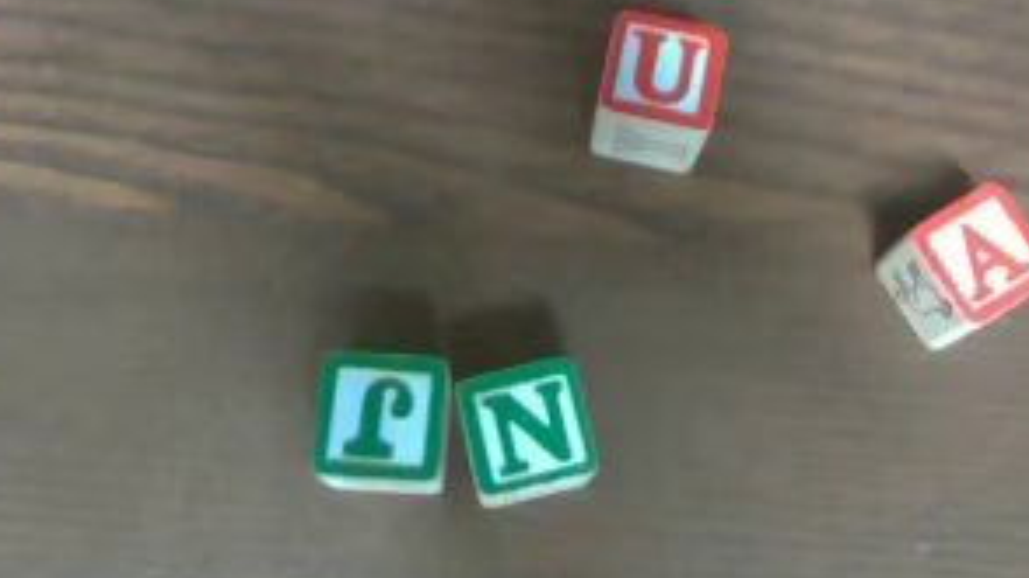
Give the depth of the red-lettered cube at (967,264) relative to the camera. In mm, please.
291 millimetres
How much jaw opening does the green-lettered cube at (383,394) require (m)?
0.030 metres
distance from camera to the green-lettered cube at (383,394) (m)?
0.272 metres
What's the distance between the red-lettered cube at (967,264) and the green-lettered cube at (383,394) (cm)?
15.1 centimetres
